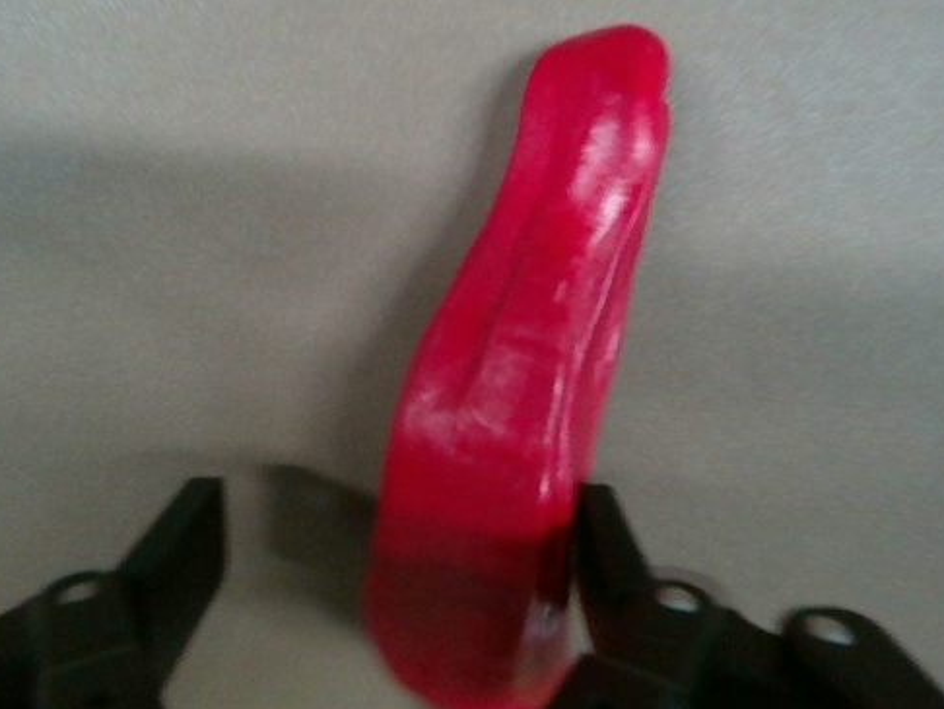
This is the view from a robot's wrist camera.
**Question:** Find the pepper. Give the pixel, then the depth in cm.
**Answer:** (529, 364), 13.6 cm

